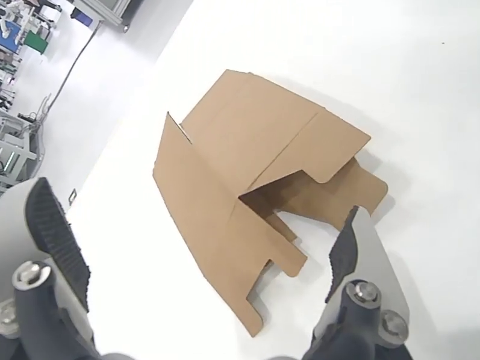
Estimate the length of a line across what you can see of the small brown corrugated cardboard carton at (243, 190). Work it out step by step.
Actual size ≈ 14.8 cm
Edges: (189, 248), (322, 108)
Apparent size = sqrt((322 - 189)^2 + (248 - 108)^2) = 193 px
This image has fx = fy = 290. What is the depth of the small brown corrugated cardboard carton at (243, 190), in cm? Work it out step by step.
Distance = focal length * actual size / apparent size = 290 * 14.8 / 193 = 22.2 cm
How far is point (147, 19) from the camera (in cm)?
249.4
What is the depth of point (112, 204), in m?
0.421
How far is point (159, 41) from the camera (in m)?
2.158
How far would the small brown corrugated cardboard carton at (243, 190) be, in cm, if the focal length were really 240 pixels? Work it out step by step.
Distance = focal length * actual size / apparent size = 240 * 14.8 / 193 = 18.4 cm
